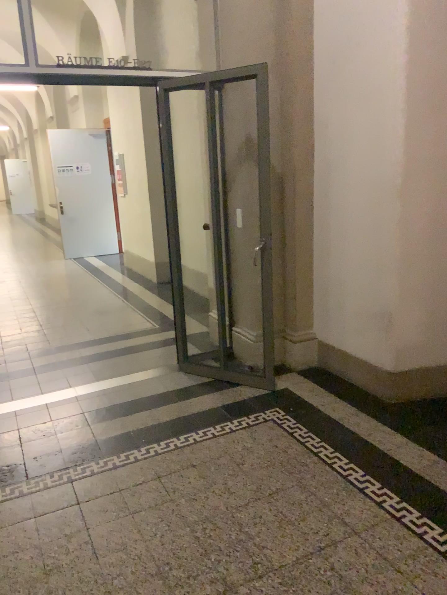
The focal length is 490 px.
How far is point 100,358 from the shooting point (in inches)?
165

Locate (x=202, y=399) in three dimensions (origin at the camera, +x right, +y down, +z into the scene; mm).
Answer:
(-136, 743, 3371)

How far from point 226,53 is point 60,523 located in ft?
10.2

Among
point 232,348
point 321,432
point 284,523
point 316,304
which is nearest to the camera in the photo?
point 284,523

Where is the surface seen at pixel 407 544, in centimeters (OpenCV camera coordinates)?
(75, 103, 201)

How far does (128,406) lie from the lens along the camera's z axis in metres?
3.30

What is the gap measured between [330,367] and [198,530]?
73.7 inches

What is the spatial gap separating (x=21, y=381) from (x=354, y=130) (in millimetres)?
2985

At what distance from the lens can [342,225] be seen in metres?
3.38

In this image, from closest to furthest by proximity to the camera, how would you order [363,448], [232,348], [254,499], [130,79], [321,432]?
[254,499] → [363,448] → [321,432] → [130,79] → [232,348]

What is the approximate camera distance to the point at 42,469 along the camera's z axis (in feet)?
8.64

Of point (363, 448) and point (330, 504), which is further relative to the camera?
point (363, 448)

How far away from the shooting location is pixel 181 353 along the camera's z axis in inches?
156

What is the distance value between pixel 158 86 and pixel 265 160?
0.96m

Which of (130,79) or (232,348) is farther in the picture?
(232,348)

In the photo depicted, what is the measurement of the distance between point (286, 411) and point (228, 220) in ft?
5.17

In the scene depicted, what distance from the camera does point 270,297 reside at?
130 inches

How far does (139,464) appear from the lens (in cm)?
264

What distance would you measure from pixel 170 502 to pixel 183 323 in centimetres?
265

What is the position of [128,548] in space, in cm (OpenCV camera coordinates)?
(-39, 107, 206)

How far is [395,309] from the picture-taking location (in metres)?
3.09

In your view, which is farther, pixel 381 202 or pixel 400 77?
pixel 381 202

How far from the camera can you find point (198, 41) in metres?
4.52
